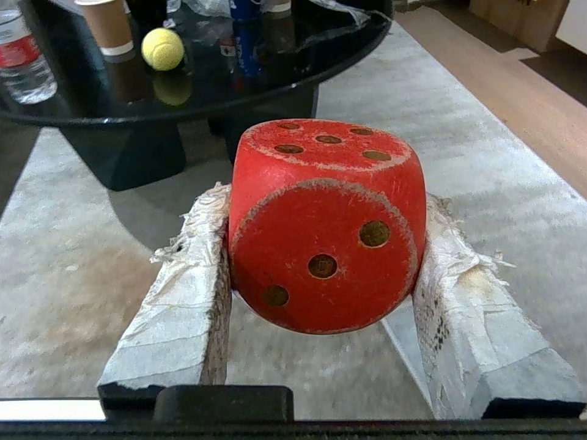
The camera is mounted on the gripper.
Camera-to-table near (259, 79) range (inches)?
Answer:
24.4 in
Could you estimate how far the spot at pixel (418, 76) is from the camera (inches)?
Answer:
58.2 in
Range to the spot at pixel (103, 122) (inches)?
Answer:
21.7 in
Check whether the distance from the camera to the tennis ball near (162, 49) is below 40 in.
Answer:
Yes
